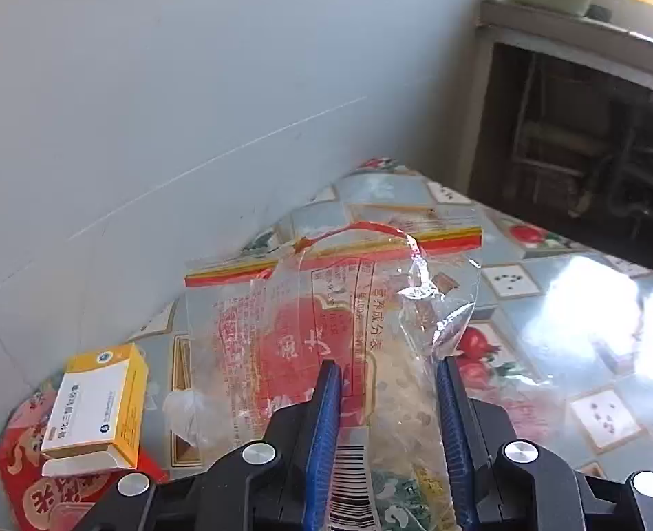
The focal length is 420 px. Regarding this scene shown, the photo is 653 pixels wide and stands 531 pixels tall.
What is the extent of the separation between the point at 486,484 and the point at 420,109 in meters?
0.830

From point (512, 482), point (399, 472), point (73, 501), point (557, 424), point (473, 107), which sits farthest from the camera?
point (473, 107)

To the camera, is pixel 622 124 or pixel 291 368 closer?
pixel 291 368

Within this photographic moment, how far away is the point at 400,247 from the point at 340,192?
1.500 ft

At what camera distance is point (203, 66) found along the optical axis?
0.381 m

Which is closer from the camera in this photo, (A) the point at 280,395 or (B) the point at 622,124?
(A) the point at 280,395

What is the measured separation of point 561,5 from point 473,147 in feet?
1.521

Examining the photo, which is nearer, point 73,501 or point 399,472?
point 399,472

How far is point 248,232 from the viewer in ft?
1.765

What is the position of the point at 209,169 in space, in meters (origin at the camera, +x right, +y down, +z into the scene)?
(-0.131, -0.104, 0.447)

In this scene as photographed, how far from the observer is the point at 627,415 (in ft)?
0.991

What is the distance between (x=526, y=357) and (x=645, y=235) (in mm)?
1117

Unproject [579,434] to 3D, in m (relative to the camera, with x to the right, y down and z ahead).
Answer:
(0.213, 0.148, 0.297)

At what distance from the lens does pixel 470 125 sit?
1041 millimetres

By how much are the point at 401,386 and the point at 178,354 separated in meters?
0.306

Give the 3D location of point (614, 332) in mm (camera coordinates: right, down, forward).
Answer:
(315, 76, 386)

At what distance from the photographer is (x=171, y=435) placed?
312mm

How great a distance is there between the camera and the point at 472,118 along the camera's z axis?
1.027m

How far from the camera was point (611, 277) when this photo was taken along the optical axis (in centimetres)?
46.5

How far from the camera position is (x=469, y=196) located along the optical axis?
1.182 metres

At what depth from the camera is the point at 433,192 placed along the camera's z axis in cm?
61.7

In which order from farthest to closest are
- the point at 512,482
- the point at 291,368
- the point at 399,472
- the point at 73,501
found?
the point at 73,501, the point at 291,368, the point at 399,472, the point at 512,482

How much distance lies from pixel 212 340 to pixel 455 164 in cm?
105.1
